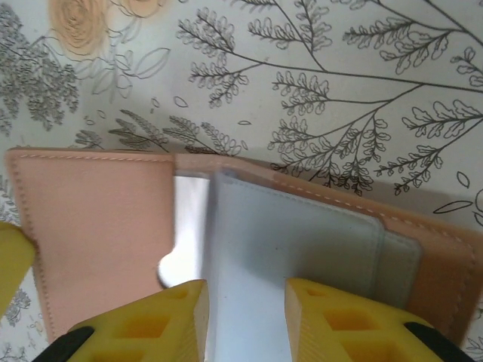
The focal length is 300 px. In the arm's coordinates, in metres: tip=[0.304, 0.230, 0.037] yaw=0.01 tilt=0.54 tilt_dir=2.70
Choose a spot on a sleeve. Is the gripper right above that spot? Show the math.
Sleeve: pixel (302, 234)
Where the gripper would land: (263, 274)
Gap right in the image ≈ 0.013 m
Gap up in the image ≈ 0.017 m
Image right, in the arm's axes = (cos(yaw), sin(yaw)) = (cos(0.01), sin(0.01)) = (1.000, 0.010)
Image up, in the arm's axes = (-sin(yaw), cos(yaw)) = (-0.010, 1.000)
Move = gap right × image right + gap up × image up = 0.013 × (1.000, 0.010) + 0.017 × (-0.010, 1.000) = (0.013, 0.017) m
Target = tip + move = (0.304, 0.230) + (0.013, 0.017) = (0.317, 0.247) m
Length of the move = √(0.013² + 0.017²) = 0.021 m
Lined up (within 0.02 m)? 0.021 ≥ 0.02, so no
